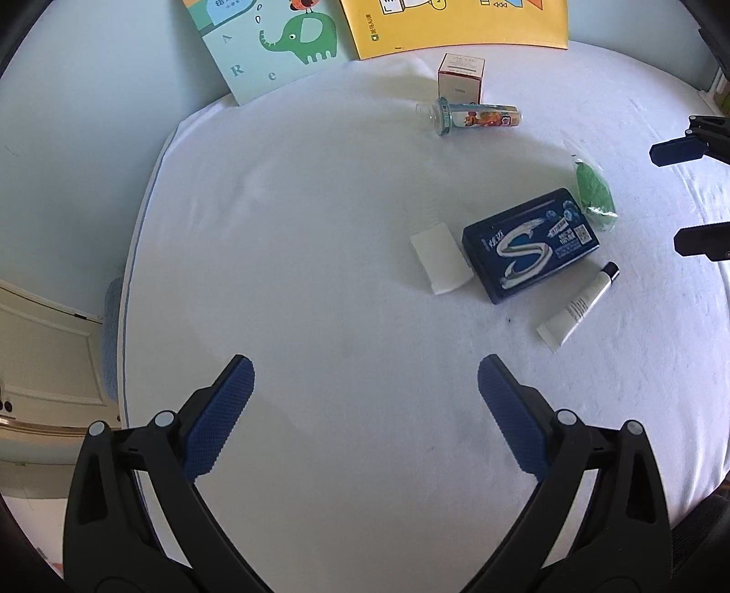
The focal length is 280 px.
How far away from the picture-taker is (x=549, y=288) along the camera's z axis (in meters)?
0.161

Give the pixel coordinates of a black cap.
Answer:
(611, 270)

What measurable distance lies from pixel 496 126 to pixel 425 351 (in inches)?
7.85

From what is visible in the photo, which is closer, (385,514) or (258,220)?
(385,514)

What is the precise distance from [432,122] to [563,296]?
0.173 metres

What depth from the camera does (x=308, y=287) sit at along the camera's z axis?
199 mm

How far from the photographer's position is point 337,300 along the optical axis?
0.629 feet

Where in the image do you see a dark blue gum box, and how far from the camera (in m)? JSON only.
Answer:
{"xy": [532, 247], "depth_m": 0.152}

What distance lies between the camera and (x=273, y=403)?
180 mm

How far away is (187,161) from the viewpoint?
29.6cm

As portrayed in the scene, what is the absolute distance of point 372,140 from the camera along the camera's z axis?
0.227m

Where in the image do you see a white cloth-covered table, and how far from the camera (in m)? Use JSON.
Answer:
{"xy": [320, 274], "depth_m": 0.200}

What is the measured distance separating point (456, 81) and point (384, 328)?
0.219 meters

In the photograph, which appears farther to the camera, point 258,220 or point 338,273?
point 258,220

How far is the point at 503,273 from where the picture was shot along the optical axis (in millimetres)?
153

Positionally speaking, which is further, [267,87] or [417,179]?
[267,87]

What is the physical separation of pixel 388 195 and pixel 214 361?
192 mm

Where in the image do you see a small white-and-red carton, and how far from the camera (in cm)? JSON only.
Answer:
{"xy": [461, 80], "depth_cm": 18.8}

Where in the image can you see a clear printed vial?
(475, 117)

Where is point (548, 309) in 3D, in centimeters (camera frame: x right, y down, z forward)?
(11.9, 1.5, 15.7)

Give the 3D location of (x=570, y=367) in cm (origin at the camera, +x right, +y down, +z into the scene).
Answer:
(13.3, 5.3, 14.3)

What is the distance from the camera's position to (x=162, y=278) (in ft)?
0.798
